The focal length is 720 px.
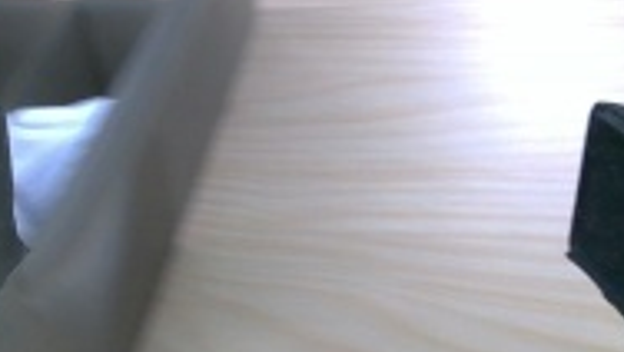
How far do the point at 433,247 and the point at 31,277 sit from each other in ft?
0.444

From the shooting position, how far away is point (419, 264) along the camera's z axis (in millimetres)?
235

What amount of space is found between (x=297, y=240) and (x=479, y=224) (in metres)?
0.059

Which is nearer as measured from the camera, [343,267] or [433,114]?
[343,267]

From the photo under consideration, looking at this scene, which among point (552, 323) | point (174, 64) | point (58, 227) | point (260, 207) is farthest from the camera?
point (260, 207)

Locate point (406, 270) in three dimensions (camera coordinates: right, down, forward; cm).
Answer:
(2.8, 2.9, 23.3)

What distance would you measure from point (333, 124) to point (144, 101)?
113 millimetres

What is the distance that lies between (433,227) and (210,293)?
7.5 cm

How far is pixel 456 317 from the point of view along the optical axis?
0.724 feet

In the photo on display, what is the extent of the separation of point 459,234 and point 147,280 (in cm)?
10.1

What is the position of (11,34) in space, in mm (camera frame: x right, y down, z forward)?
(-123, -57, 280)

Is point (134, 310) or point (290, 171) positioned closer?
point (134, 310)

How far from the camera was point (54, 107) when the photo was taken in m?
0.258

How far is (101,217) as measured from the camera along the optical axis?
18.1 centimetres

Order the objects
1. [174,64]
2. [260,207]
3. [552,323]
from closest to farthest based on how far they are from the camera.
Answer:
[174,64]
[552,323]
[260,207]

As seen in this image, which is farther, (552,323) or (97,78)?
(97,78)

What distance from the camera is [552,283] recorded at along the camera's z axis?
0.228 m

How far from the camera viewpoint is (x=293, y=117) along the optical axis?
288mm

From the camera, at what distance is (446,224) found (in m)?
0.245

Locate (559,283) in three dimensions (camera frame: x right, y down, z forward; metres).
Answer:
(0.072, 0.031, 0.228)

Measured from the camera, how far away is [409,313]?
0.730 ft

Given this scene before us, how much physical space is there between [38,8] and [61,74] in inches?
1.23

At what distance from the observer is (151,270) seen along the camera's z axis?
0.233 m
